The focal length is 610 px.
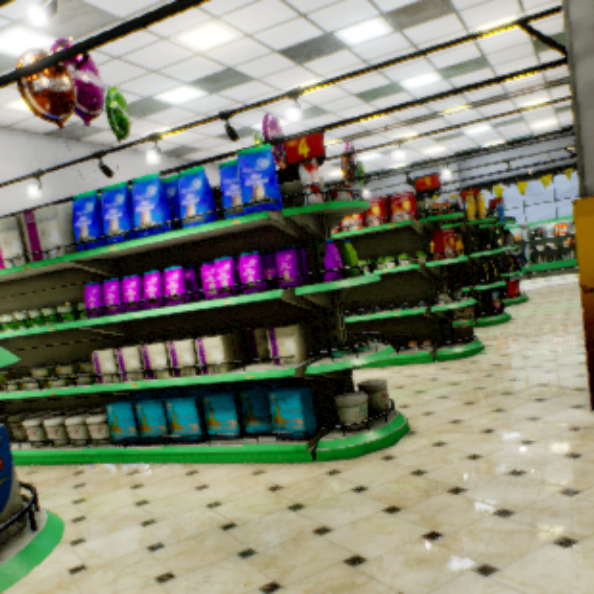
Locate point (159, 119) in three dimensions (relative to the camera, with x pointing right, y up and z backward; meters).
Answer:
(-2.80, 3.52, -12.93)

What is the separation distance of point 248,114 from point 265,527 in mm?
11392

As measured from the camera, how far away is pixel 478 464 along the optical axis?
401 centimetres

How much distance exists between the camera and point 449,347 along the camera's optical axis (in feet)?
27.5

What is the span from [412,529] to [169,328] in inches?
132

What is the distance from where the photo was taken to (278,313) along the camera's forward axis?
17.4 ft

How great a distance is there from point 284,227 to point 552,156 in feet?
69.8

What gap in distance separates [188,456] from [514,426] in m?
2.69

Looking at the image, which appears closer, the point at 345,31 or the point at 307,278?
the point at 307,278

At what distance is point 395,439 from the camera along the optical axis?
15.7 feet

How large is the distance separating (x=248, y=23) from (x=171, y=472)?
6.66 meters

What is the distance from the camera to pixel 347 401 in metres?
4.74

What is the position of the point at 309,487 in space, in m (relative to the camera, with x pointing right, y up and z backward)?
(0.08, -1.32, -4.07)

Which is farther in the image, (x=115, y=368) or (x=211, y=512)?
(x=115, y=368)

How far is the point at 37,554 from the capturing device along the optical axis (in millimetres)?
1793

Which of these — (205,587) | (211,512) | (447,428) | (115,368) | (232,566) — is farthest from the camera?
(115,368)

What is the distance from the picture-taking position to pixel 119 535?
146 inches

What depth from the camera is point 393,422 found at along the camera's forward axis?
16.1 feet

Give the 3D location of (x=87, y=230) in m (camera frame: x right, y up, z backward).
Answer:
(-1.84, 0.55, -5.44)

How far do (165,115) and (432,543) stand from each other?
11368 mm

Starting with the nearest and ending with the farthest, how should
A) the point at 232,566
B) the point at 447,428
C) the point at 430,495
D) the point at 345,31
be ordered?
the point at 232,566 → the point at 430,495 → the point at 447,428 → the point at 345,31

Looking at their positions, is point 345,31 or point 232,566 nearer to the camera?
point 232,566

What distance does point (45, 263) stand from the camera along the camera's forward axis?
556 cm
